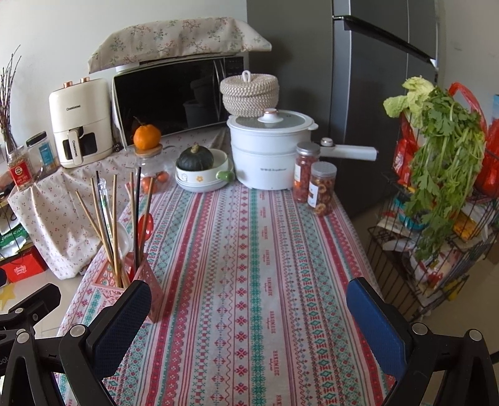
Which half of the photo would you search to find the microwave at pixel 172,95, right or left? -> left
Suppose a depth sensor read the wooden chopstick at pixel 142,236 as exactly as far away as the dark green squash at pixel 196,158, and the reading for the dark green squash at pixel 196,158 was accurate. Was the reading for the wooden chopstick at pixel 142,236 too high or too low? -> too high
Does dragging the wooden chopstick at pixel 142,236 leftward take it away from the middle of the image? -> yes
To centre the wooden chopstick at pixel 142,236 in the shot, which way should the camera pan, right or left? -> left
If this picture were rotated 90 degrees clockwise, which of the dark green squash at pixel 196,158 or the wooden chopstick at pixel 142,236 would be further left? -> the wooden chopstick
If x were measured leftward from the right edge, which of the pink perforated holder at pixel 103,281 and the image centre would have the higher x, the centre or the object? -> the object
